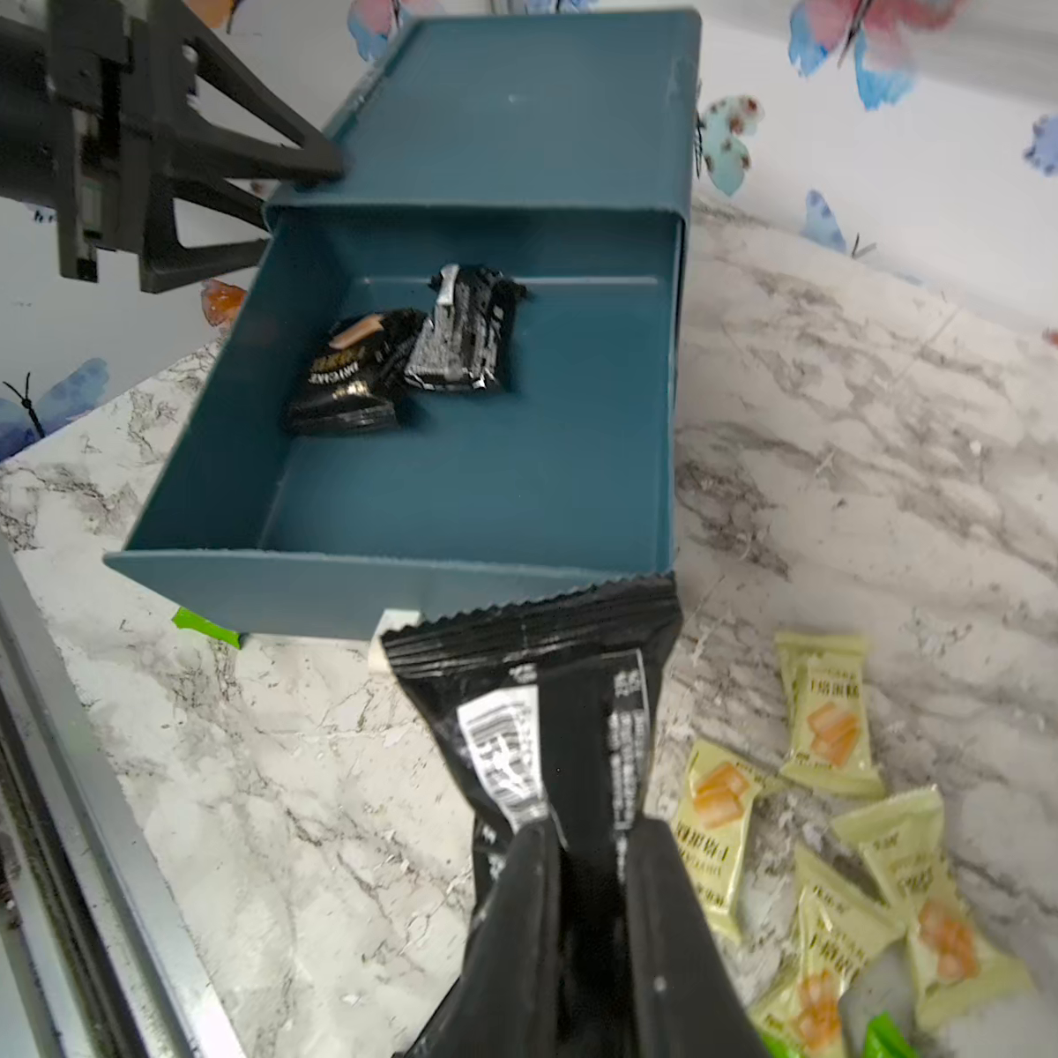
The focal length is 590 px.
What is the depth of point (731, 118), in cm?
59.7
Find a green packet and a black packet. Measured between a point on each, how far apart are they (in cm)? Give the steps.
Green packet: pixel (963, 972), depth ≈ 26.4 cm
Black packet: pixel (352, 387), depth ≈ 26.5 cm
Offset in the image plane ≈ 36.6 cm
Depth offset = 26.5 - 26.4 = 0.1 cm
Straight-line distance = √(offset in the image plane² + depth offset²) = √(36.6² + 0.1²) = 36.6 cm
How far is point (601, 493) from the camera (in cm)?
25.2
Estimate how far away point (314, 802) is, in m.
0.341
